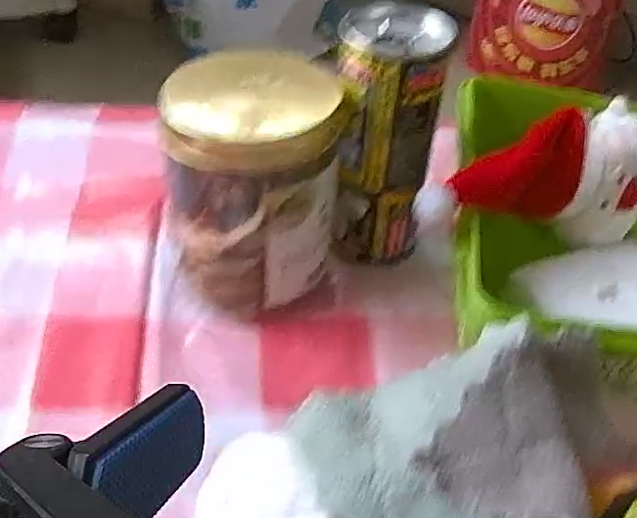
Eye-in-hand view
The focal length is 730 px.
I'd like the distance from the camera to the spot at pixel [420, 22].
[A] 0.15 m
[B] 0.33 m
[B] 0.33 m

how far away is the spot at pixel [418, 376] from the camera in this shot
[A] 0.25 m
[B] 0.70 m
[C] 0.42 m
[A] 0.25 m

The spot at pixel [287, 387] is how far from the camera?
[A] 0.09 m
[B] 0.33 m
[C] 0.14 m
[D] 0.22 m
[B] 0.33 m

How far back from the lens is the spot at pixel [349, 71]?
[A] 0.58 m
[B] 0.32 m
[B] 0.32 m

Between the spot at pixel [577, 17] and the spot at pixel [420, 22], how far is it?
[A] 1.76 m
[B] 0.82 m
[B] 0.82 m

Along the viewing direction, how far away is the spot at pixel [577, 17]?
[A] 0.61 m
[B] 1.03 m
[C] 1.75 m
[B] 1.03 m

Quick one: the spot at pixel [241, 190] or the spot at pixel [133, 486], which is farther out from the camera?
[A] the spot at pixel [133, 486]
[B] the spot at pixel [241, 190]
[B] the spot at pixel [241, 190]

